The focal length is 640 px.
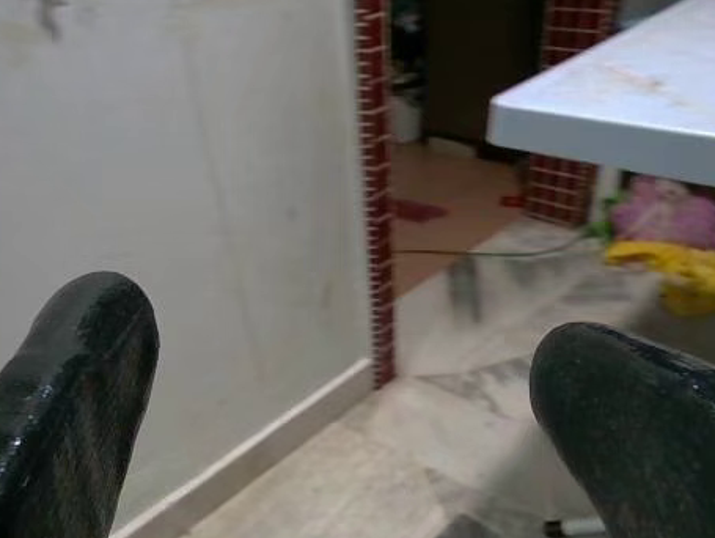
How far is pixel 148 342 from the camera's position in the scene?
9.7 cm

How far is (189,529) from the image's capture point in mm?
1055

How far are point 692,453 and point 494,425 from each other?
1.236 m

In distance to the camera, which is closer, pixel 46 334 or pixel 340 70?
pixel 46 334

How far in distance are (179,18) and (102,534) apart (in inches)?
33.32

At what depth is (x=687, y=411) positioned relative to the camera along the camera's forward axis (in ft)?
0.241

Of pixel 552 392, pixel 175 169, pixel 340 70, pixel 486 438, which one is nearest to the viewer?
pixel 552 392

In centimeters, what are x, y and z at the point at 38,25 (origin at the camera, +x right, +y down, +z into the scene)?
(-35.7, -27.2, 69.9)

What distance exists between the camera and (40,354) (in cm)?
7.1

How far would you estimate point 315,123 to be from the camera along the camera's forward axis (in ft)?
3.370

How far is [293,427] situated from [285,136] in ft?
1.762

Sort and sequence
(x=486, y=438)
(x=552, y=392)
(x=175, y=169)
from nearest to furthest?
(x=552, y=392)
(x=175, y=169)
(x=486, y=438)

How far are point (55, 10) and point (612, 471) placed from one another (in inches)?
31.19

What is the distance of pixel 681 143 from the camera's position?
22.09 inches

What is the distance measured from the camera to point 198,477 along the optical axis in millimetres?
1058

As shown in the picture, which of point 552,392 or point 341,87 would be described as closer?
point 552,392

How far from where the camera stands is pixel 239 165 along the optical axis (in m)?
0.944

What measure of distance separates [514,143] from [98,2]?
504 mm

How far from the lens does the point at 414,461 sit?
46.43 inches

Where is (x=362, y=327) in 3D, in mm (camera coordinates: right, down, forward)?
(6, 117, 1272)

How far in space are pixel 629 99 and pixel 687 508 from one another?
25.15 inches

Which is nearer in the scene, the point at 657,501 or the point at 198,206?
the point at 657,501

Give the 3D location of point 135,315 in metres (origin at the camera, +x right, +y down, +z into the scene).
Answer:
(-0.033, 0.007, 0.091)
